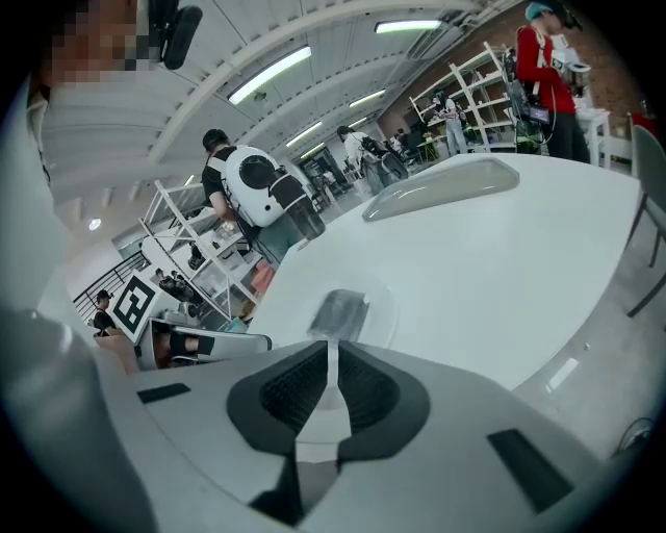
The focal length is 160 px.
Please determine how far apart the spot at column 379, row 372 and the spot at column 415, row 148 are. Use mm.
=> 4683
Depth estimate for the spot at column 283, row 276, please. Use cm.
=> 43
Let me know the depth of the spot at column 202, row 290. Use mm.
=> 1608
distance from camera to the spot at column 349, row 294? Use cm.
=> 18
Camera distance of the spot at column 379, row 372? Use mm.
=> 69
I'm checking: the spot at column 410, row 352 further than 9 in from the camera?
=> No
